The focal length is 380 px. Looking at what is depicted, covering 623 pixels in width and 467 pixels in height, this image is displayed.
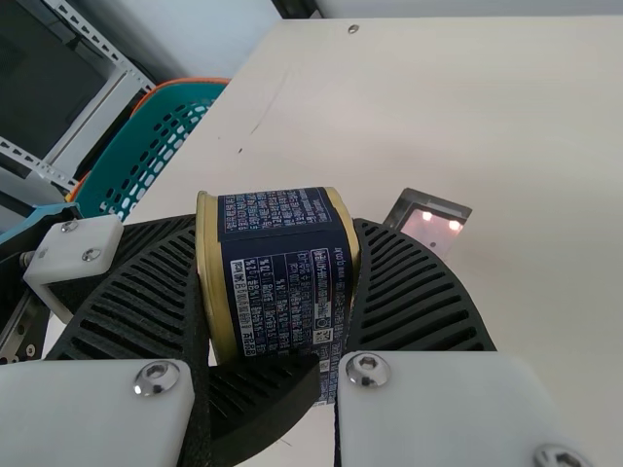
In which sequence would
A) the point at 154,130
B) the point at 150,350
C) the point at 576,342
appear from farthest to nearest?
1. the point at 154,130
2. the point at 576,342
3. the point at 150,350

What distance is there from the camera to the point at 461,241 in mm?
282

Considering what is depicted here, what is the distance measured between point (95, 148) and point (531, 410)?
134.4 centimetres

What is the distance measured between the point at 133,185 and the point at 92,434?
85.3cm

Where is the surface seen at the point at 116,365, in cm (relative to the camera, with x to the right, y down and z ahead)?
(-3.2, 2.2, 6.2)

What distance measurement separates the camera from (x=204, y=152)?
1.676ft

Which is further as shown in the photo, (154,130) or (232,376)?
(154,130)

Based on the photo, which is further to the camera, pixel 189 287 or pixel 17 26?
pixel 17 26

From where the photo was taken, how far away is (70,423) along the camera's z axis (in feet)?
0.174

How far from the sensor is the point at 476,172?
0.986 feet

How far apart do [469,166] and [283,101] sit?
10.09 inches

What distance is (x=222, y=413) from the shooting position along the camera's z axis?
0.353 feet

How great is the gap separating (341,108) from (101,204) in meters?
0.607

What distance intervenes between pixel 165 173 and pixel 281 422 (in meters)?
0.486

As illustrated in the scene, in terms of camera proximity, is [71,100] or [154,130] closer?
[154,130]

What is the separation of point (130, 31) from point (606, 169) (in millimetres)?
1320

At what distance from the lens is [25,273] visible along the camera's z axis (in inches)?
5.84

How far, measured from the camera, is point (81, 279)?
14.9 cm

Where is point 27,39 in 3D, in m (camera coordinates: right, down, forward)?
(-0.787, -0.535, 1.047)

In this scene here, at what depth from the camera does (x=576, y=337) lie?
0.724 feet

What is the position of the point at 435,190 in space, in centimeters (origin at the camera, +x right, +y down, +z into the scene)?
(10.1, -3.5, 31.2)

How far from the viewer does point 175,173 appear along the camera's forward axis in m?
0.525

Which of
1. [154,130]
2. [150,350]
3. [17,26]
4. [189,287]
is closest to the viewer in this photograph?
[150,350]
